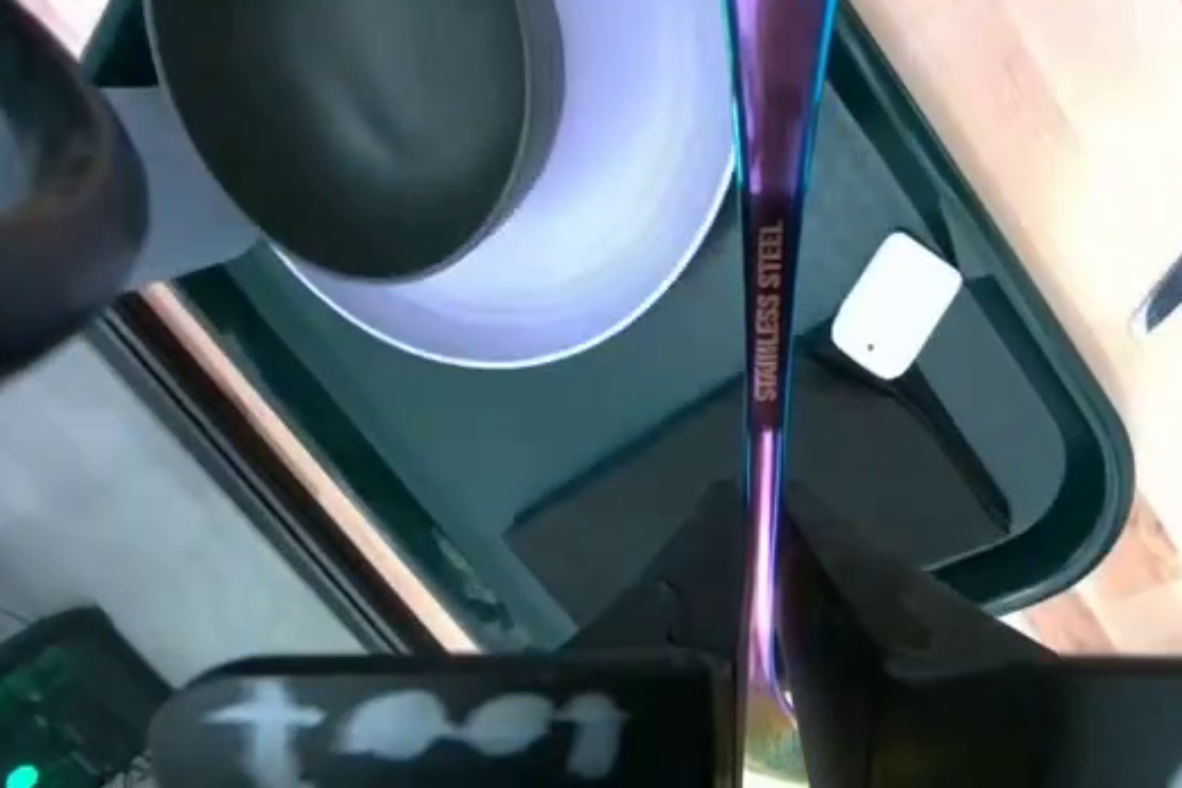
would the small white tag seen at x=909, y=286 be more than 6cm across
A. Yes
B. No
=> B. No
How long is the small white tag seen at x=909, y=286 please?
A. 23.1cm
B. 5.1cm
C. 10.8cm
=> B. 5.1cm
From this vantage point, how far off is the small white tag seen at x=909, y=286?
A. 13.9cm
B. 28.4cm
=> B. 28.4cm
